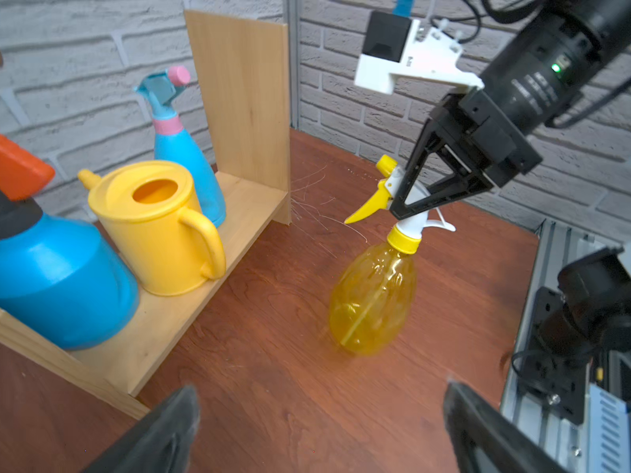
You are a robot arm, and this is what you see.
Which way should the blue pump sprayer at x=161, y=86 slide to reach the farther side edge of the photo, right or left?

right

In a horizontally flipped copy of this photo, is the yellow bottle at x=374, y=291 to the left or right of the blue pump sprayer?

left

